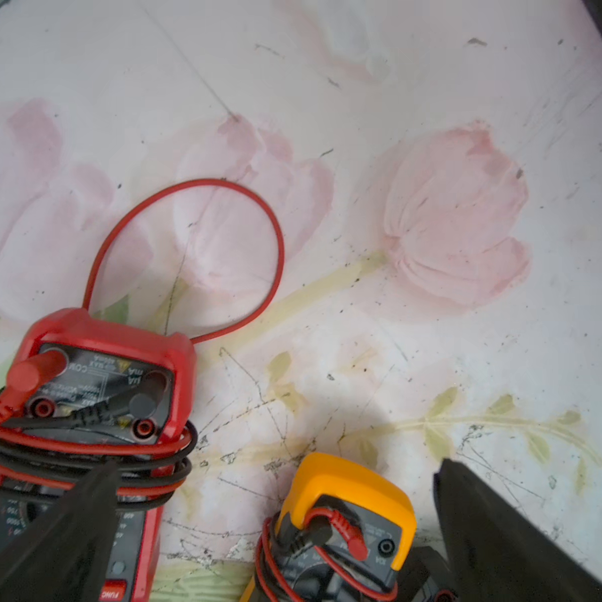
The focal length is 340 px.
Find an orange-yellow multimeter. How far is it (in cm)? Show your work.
Location: (337, 538)
Endpoints: (266, 522), (402, 565)
Apparent size = √((402 − 266)² + (565 − 522)²) = 143 px
True size ≈ 7.5 cm
Depth = focal length × true size / apparent size = 340 × 7.5 / 143 = 17.8 cm
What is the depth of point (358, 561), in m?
0.17
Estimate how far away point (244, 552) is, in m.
0.21
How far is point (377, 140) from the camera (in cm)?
20.9
